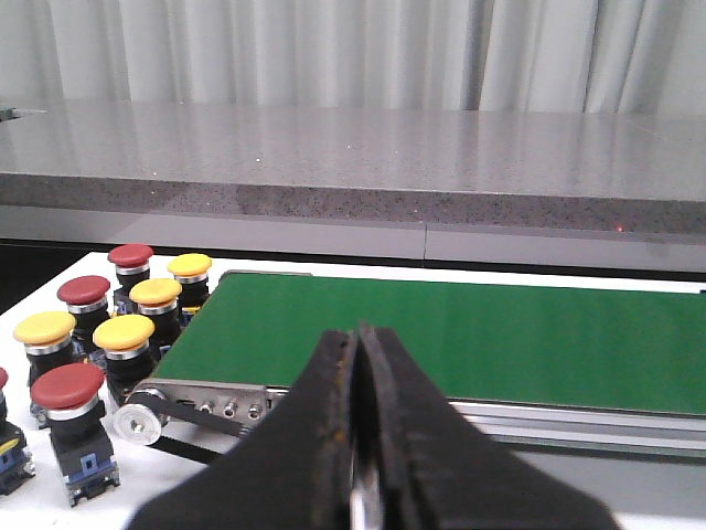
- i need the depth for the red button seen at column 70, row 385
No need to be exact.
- 312 millimeters
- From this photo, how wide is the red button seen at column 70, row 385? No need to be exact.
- 37 millimeters
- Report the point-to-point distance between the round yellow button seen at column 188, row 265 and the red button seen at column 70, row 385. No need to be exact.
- 177 millimeters
